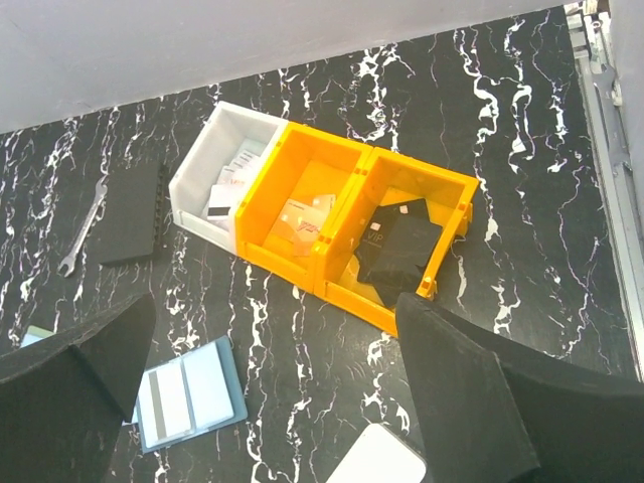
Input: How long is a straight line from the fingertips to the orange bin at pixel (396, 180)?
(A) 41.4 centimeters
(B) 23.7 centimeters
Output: (A)
